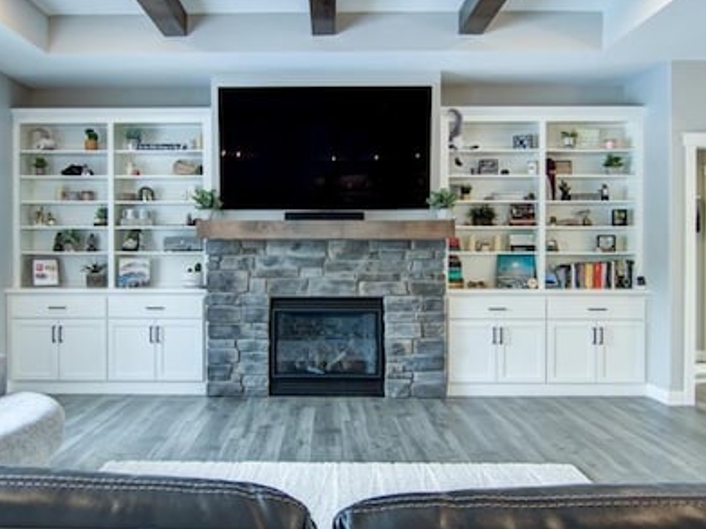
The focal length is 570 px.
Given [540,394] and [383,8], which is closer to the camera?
[383,8]

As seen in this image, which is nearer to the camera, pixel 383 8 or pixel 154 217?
pixel 383 8

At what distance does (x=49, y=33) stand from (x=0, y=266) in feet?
6.25

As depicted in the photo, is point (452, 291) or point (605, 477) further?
point (452, 291)

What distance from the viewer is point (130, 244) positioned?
4.92 m

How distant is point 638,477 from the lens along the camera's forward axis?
3.09 metres

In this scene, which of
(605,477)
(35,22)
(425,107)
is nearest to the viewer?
(605,477)

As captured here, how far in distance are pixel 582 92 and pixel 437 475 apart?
3772mm

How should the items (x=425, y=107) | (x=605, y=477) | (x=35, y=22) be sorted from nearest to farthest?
1. (x=605, y=477)
2. (x=35, y=22)
3. (x=425, y=107)

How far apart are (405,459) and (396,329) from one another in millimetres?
1502

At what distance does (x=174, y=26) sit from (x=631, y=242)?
4138 mm

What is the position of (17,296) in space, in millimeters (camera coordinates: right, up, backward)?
(-2815, -272, -4604)

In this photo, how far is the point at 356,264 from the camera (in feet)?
15.4

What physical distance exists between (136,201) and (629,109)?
4308mm

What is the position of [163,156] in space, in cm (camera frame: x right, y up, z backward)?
(-172, 98, -502)

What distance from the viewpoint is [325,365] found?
4.83 m

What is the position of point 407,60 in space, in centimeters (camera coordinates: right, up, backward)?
(41, 156, -434)

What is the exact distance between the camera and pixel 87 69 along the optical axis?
442 centimetres

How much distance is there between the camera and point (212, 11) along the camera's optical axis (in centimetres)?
403

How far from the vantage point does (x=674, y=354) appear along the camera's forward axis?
4.55 m

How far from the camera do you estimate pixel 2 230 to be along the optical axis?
179 inches

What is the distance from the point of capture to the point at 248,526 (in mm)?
737

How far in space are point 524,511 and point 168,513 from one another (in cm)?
47
